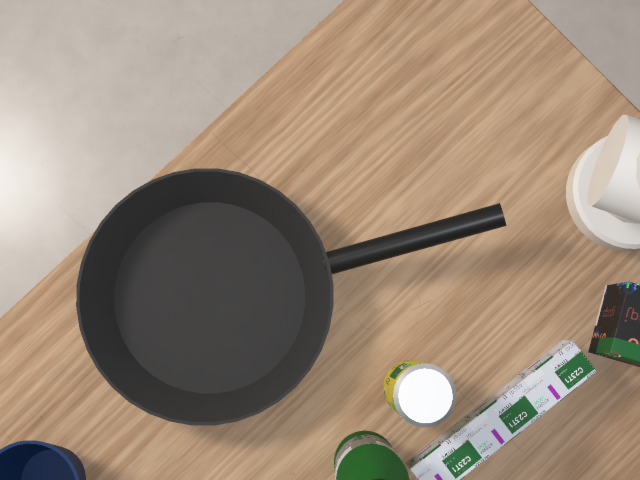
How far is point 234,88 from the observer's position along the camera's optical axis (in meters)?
1.680

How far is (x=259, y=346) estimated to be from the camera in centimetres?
95.8

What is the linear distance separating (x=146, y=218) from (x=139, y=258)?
1.57 inches

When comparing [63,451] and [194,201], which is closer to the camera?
[63,451]

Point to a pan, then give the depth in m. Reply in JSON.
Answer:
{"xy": [220, 292], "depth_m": 0.962}

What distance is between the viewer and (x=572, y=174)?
0.957 meters

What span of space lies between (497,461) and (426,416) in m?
0.166

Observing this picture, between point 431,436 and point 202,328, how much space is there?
244 mm

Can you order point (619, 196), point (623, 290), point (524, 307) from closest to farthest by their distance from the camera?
1. point (619, 196)
2. point (623, 290)
3. point (524, 307)

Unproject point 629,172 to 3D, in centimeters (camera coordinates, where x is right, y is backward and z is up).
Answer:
(26.1, -83.6, 5.7)

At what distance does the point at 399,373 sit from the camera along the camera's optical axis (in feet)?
2.781

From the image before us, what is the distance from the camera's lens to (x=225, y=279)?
3.161ft

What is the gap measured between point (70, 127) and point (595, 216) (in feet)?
3.334

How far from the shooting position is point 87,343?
91.6cm

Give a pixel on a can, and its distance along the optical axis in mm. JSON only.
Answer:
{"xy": [420, 392], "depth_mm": 825}

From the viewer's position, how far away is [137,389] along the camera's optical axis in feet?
3.041

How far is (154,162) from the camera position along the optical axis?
5.471ft

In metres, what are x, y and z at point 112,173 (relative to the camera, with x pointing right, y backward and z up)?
(-0.349, -1.666, 0.112)

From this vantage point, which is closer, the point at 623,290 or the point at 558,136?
the point at 623,290
